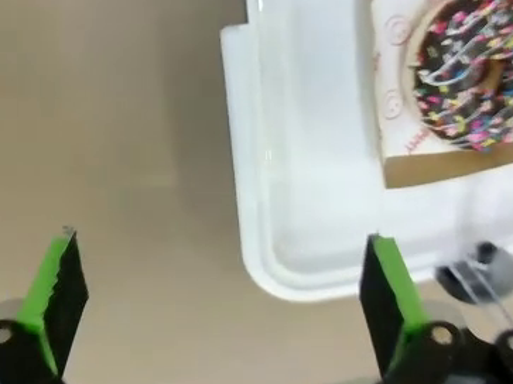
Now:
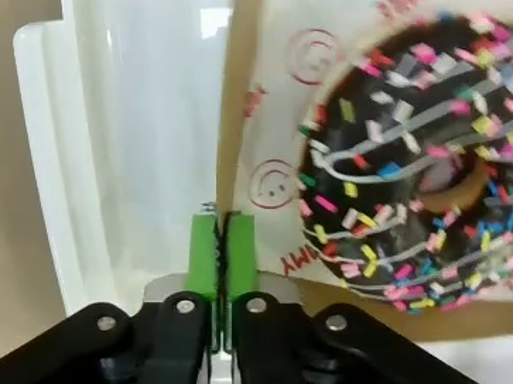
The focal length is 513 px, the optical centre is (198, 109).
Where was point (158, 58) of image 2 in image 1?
[289, 43]
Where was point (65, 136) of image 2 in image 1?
[246, 89]
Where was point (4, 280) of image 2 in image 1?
[170, 198]
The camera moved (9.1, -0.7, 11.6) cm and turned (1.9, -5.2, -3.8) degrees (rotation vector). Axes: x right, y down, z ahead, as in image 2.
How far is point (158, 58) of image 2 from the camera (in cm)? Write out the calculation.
Same point in image 1: (289, 43)
Lens distortion: small
Without the rotation = (289, 43) rotated by (-1.9, 5.2, 3.8) degrees = (341, 67)
Parallax in x = 341 - 158 = 183 px
Pixels from centre = 341 - 198 = 143 px
Depth = (focal length × move right - pixels from centre × move ahead) / parallax = (513 × 9.1 - 143 × 11.6) / 183 = (4668.3 - 1658.8) / 183 = 3009.5 / 183 = 16.4 cm
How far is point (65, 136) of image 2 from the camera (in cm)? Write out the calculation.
Same point in image 1: (246, 89)
Lens distortion: small
Without the rotation = (246, 89) rotated by (-1.9, 5.2, 3.8) degrees = (294, 111)
Parallax in x = 294 - 65 = 229 px
Pixels from centre = 294 - 198 = 96 px
Depth = (focal length × move right - pixels from centre × move ahead) / parallax = (513 × 9.1 - 96 × 11.6) / 229 = (4668.3 - 1113.6) / 229 = 3554.7 / 229 = 15.5 cm
